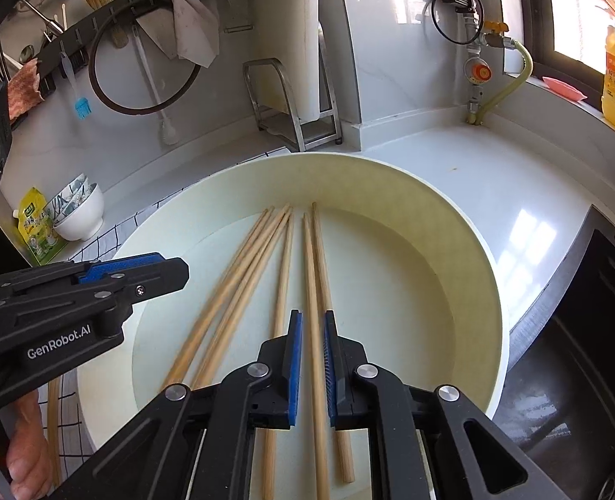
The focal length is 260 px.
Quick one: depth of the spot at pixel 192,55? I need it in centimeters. 32.1
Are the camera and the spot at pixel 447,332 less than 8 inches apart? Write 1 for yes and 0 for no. 1
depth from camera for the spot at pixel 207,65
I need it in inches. 13.5
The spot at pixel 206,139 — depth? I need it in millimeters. 513
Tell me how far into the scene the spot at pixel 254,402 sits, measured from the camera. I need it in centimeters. 6.6
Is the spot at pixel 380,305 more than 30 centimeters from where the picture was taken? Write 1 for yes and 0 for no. 0
